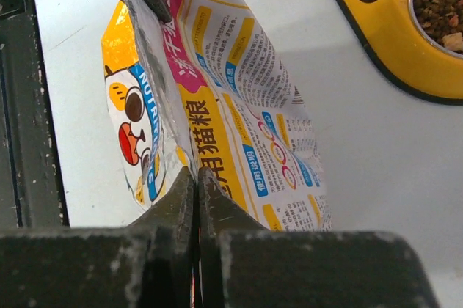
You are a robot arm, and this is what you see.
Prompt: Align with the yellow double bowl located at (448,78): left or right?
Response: right

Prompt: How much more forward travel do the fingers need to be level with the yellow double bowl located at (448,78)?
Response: 197 millimetres

